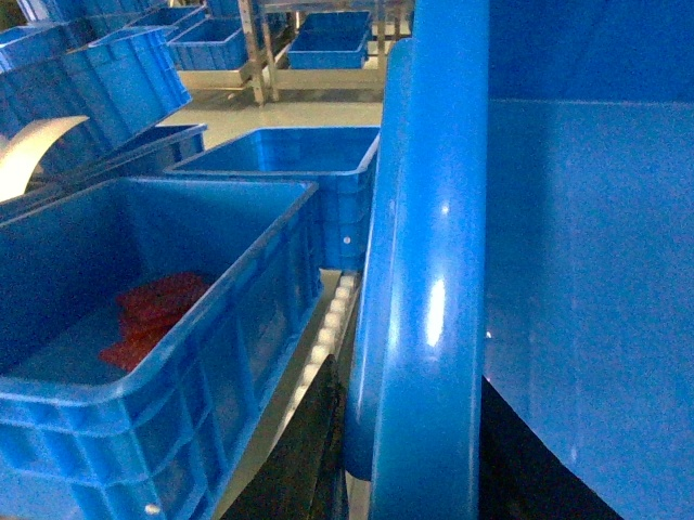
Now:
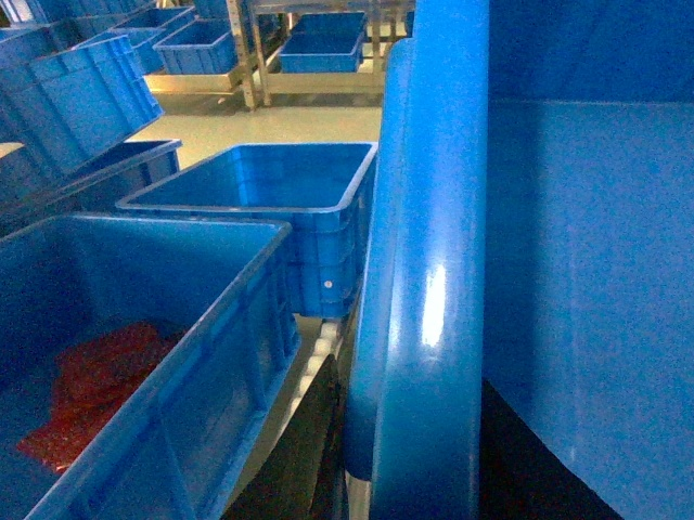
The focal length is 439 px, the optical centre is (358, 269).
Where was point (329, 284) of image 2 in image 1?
[347, 240]
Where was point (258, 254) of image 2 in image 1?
[295, 201]
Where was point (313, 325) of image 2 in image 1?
[333, 276]
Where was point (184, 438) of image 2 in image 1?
[248, 326]
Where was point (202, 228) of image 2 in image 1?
[240, 187]
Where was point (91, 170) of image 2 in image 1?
[131, 147]
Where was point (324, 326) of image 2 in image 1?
[343, 278]
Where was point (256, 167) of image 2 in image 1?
[275, 149]
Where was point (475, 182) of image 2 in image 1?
moved
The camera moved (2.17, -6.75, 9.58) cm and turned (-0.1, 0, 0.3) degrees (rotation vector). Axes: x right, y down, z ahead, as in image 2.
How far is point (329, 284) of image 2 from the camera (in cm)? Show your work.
In image 1: (347, 240)
Lens distortion: small
With the camera's turn undone = (347, 240) rotated by (0.1, 0, -0.3) degrees = (347, 239)
Disparity in y = 239 − 284 = -45 px
Pixels from centre = 239 − 269 = -30 px
Depth = (focal length × move down − pixels from centre × move ahead) ÷ disparity = (439 × (-6.75) − (-30) × 9.58) ÷ (-45) = (-2963.25 − (-287.4)) ÷ (-45) = -2675.85 ÷ (-45) = 59.5 cm
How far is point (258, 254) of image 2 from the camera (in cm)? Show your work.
In image 1: (295, 201)
Lens distortion: small
With the camera's turn undone = (295, 201) rotated by (0.1, 0, -0.3) degrees = (295, 201)
Disparity in y = 201 − 254 = -53 px
Pixels from centre = 201 − 269 = -68 px
Depth = (focal length × move down − pixels from centre × move ahead) ÷ disparity = (439 × (-6.75) − (-68) × 9.58) ÷ (-53) = (-2963.25 − (-651.44)) ÷ (-53) = -2311.81 ÷ (-53) = 43.6 cm
